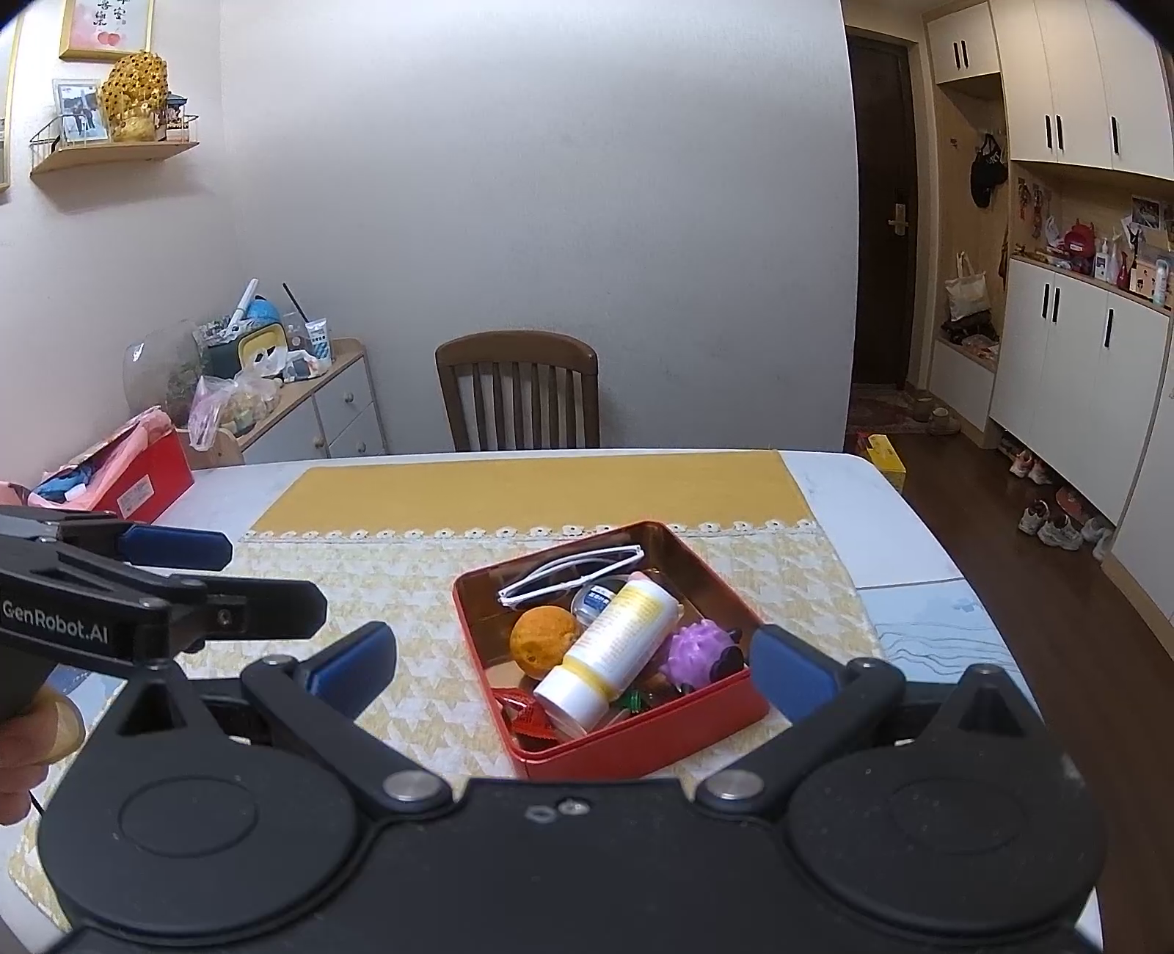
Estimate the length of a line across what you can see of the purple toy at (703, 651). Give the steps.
Actual size ≈ 5.4 cm
Edge pixels: (660, 672), (733, 638)
Size in pixels = √((733 − 660)² + (672 − 638)²) = 81 px
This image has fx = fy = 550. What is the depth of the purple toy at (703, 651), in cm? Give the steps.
Depth = focal length × actual size ÷ size in pixels = 550 × 5.4 ÷ 81 = 36.7 cm
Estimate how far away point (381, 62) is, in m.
0.932
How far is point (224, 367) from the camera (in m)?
0.987
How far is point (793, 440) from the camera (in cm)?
139.1
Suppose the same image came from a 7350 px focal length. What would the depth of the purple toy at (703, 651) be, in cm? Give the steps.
Depth = focal length × actual size ÷ size in pixels = 7350 × 5.4 ÷ 81 = 490.0 cm
